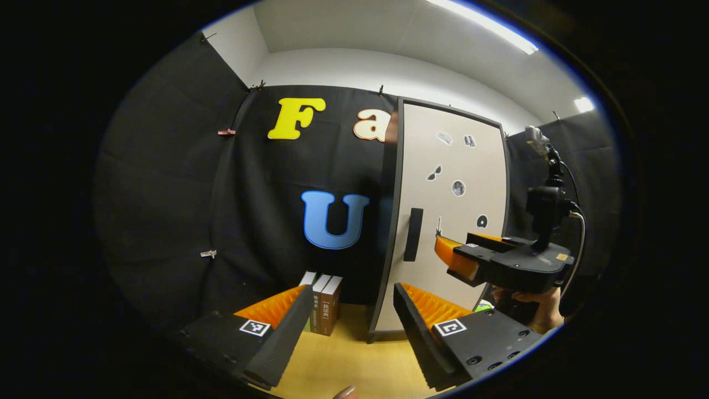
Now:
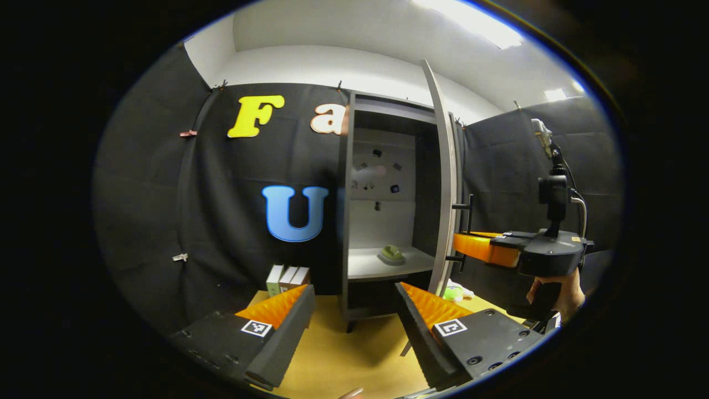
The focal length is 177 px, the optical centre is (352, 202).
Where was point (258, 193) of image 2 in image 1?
[297, 197]
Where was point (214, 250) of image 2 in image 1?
[245, 250]
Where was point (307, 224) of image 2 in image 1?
[345, 232]
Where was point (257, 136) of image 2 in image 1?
[298, 138]
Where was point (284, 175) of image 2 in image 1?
[325, 181]
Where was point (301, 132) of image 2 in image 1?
[343, 137]
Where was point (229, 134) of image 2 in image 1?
[269, 135]
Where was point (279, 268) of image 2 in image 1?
[311, 275]
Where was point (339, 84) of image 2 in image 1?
[380, 89]
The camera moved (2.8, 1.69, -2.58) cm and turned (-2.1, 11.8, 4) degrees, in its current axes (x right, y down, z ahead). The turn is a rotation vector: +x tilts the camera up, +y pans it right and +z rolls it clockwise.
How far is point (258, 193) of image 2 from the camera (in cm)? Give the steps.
In image 1: (297, 197)
Lens distortion: too large to triangulate
Depth by eye: about 79.7 cm
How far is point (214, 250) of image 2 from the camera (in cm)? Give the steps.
In image 1: (245, 250)
Lens distortion: too large to triangulate
Depth by eye: about 69.1 cm
